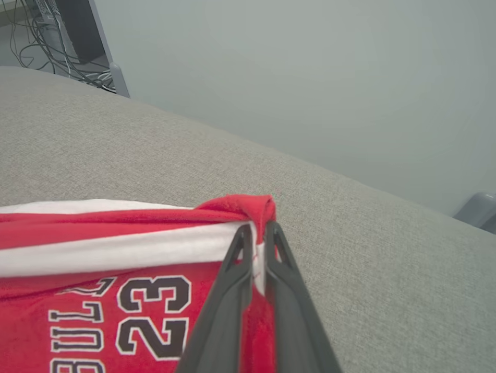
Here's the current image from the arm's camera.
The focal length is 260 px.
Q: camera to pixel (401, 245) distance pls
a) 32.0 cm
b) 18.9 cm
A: b)
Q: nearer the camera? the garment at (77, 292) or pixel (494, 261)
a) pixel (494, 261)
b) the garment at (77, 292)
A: b)
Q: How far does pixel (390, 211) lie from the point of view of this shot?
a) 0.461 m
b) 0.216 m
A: b)
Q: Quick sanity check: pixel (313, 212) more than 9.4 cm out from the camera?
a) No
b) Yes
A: b)
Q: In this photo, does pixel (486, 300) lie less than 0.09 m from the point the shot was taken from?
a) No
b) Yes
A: a)
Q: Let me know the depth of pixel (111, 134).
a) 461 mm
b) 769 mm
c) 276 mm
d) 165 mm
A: c)
